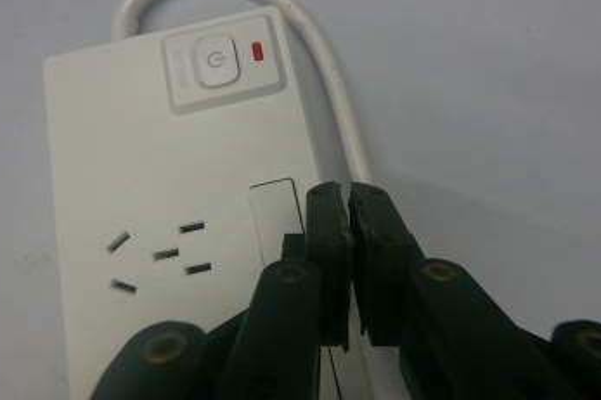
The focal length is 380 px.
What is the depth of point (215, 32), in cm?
12.3
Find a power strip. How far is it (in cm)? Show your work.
Position in the image: (186, 170)
Opposite edges: (58, 229), (317, 169)
Size in pixels = sqrt((317 - 58)^2 + (229 - 169)^2) = 266 px
Real size ≈ 8.4 cm
Depth = focal length * real size / size in pixels = 380 * 8.4 / 266 = 12.0 cm
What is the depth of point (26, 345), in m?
0.135
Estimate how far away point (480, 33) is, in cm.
14.5
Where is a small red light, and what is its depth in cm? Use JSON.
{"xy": [257, 45], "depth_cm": 12.1}
